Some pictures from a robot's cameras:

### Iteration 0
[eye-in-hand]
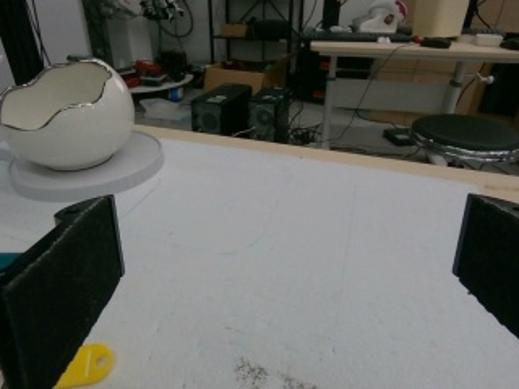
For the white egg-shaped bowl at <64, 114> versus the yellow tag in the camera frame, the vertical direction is up.

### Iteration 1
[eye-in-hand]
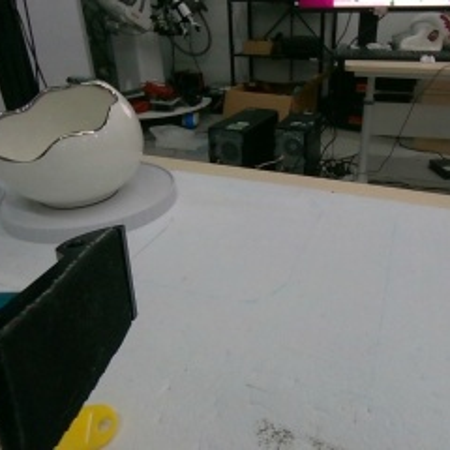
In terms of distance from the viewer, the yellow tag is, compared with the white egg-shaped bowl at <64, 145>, closer.
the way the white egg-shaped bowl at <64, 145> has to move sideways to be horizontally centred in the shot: right.
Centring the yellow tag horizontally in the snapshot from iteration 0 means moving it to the right.
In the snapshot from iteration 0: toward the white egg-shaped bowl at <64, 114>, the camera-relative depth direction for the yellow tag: farther
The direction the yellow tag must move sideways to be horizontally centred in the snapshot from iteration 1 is right.
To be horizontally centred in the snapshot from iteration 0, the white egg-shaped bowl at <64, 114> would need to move right.
